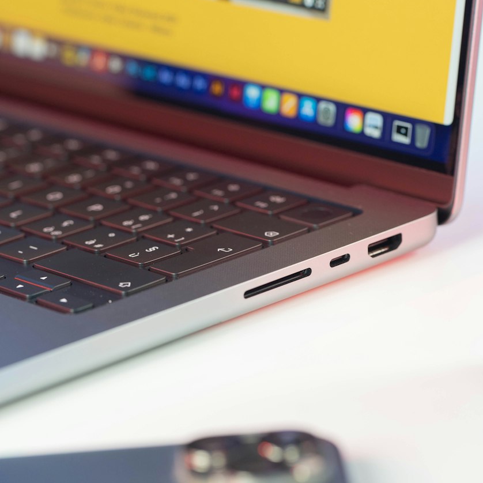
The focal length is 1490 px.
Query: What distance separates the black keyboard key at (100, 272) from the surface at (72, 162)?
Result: Close to 10.1 cm.
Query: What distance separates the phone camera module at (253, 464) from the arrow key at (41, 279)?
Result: Close to 10.4 cm.
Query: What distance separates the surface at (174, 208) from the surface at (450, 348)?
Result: Close to 10.0 cm.
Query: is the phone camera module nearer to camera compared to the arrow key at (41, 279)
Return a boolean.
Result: True
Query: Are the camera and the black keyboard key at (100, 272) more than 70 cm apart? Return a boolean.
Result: False
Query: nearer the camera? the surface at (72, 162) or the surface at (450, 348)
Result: The nearer one is the surface at (450, 348).
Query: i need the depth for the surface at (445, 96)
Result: 45.3 cm.
